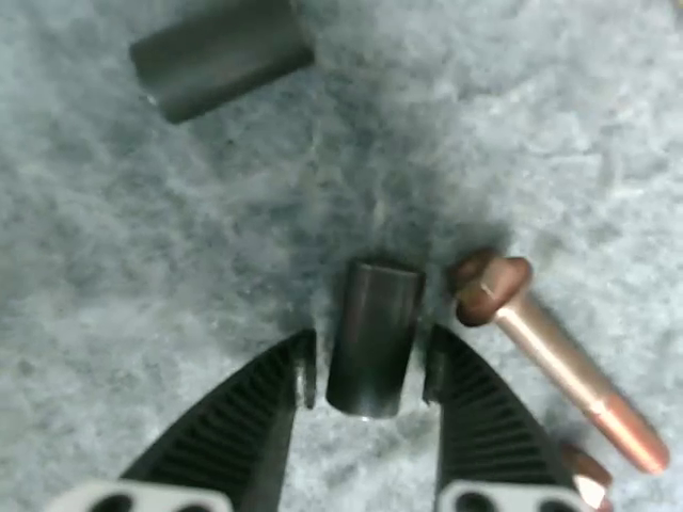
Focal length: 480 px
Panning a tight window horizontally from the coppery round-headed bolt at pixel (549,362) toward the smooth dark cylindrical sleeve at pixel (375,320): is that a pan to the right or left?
Left.

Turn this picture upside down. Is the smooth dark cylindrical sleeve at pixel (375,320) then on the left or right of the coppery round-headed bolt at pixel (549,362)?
Right.

